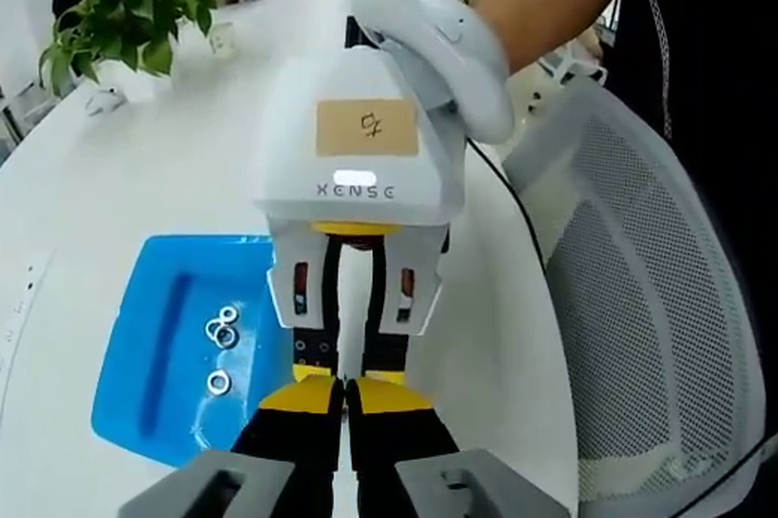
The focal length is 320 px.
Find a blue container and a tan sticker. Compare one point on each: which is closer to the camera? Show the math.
Blue container: at (154, 409), depth ≈ 18.4 cm
Tan sticker: at (355, 128), depth ≈ 7.4 cm
Comparison: 7.4 < 18.4
Closer: tan sticker
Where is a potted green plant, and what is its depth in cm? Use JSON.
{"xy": [135, 8], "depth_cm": 31.6}
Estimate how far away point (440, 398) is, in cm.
19.6
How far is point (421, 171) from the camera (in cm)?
7.3
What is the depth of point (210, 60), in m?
0.633
